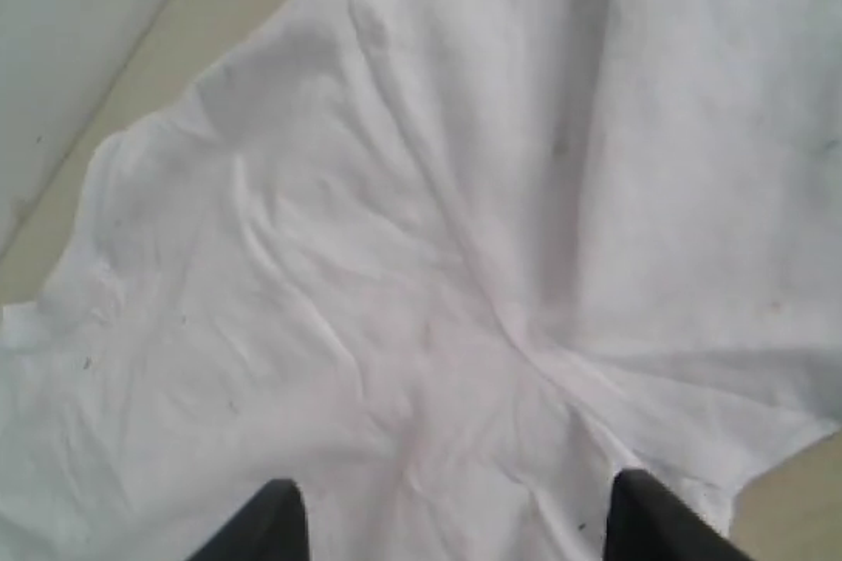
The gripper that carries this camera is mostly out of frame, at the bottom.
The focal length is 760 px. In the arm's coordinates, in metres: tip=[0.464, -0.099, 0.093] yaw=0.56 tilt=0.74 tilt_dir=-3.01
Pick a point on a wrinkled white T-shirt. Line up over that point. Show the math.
Wrinkled white T-shirt: at (423, 298)
Spot straight below the gripper: (688, 446)
Error right in the image ≈ -0.089 m
Error up in the image ≈ 0.033 m
Image right, in the arm's axes = (cos(yaw), sin(yaw)) = (cos(0.56), sin(0.56)) = (0.847, 0.531)
Image up, in the arm's axes = (-sin(yaw), cos(yaw)) = (-0.531, 0.847)
Move = error right * image right + error up * image up = -0.089 * (0.847, 0.531) + 0.033 * (-0.531, 0.847) = (-0.093, -0.019) m
New position = tip + move = (0.464, -0.099) + (-0.093, -0.019) = (0.371, -0.118) m
Distance to move = sqrt((-0.093)^2 + (-0.019)^2) = 0.095 m
Lined up to begin with (within 0.02 m)? 0.095 >= 0.02, so no
